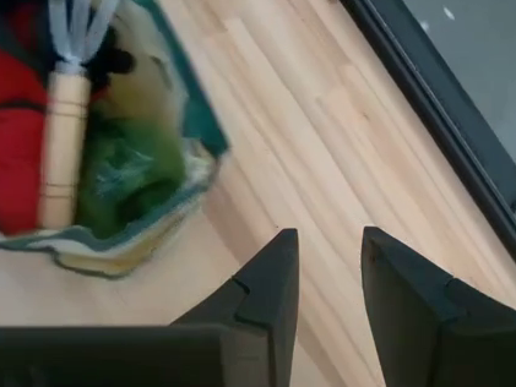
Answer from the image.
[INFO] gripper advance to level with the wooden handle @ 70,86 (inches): 5.5
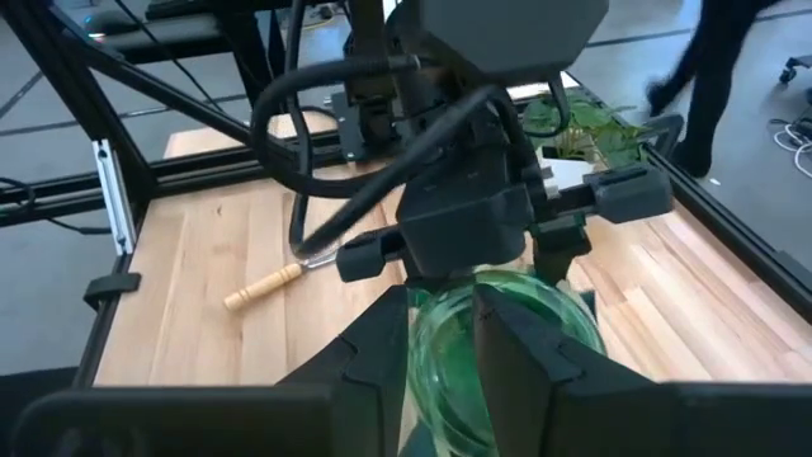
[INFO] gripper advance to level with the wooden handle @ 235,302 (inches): 11.8
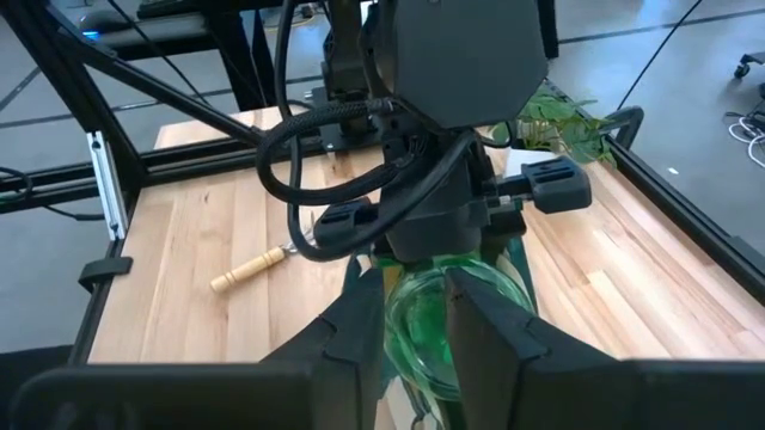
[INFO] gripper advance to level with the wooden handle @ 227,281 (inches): 12.0
